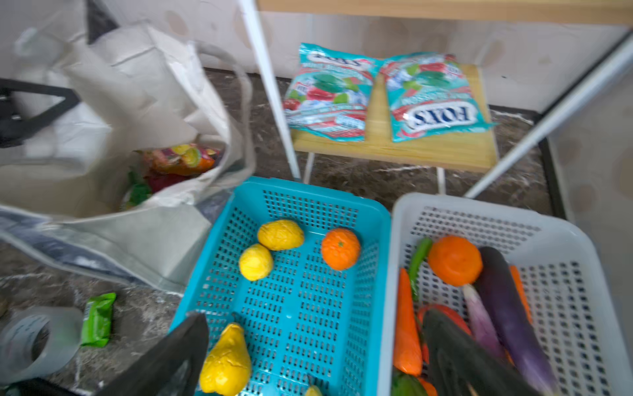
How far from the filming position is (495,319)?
0.320 metres

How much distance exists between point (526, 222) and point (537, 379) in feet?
0.613

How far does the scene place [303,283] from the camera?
0.400 meters

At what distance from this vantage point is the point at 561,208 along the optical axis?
0.464 m

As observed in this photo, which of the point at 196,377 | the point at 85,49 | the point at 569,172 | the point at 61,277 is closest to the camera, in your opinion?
the point at 196,377

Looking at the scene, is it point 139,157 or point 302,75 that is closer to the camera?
point 302,75

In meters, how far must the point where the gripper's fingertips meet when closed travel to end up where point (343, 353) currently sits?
0.315

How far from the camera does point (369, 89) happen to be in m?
0.337

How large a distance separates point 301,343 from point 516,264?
38.4 cm

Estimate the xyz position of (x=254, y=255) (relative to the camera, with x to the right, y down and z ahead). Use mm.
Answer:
(-104, 93, 369)

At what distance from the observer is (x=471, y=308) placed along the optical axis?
0.344 m

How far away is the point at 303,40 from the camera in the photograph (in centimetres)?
56.6

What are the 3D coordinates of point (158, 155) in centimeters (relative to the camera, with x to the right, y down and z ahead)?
(-28.7, -6.9, 40.1)

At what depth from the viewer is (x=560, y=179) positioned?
503 mm

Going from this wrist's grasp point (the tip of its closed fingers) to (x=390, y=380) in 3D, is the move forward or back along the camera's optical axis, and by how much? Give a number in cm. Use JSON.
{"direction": "forward", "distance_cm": 18.2}

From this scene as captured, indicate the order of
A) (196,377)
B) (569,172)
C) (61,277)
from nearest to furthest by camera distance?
(196,377), (61,277), (569,172)

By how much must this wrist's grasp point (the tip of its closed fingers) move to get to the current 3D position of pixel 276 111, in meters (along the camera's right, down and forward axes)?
(-0.047, -0.146, 0.171)

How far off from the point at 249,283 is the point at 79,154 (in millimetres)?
318

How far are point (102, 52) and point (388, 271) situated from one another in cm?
48.3

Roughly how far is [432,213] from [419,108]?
156 millimetres

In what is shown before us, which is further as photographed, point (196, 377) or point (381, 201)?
point (381, 201)

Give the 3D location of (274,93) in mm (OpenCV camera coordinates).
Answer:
(-46, -106, 244)

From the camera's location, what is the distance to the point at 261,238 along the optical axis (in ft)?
1.282

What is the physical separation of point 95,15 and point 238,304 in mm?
815

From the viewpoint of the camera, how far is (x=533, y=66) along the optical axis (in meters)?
0.481

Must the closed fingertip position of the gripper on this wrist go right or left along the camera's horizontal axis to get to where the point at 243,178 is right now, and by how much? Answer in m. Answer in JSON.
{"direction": "left", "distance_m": 0.096}

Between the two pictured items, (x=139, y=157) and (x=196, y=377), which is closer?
(x=196, y=377)
